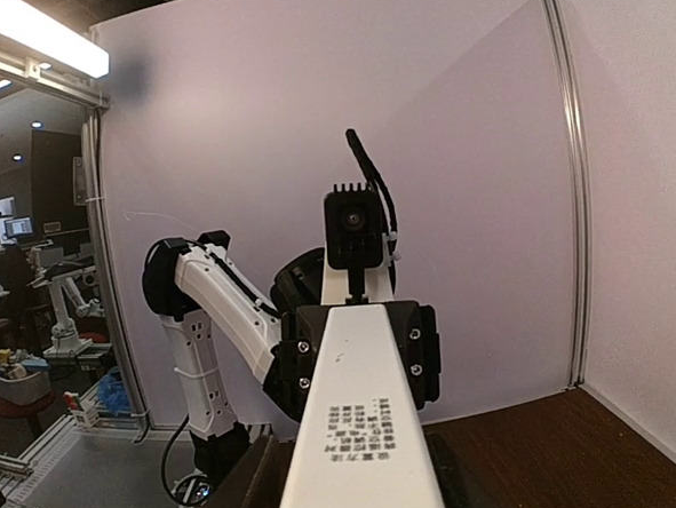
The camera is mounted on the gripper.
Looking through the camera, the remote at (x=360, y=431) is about 0.079 m away.
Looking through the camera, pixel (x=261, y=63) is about 0.670 m away.
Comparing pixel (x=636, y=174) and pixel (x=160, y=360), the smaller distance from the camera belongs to pixel (x=636, y=174).
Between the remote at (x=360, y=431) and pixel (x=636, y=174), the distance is 0.741 m.
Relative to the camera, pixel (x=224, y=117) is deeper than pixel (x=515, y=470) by 0.148 m.
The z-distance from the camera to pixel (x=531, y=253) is 0.749 m.
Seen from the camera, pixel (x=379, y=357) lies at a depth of 0.123 m.
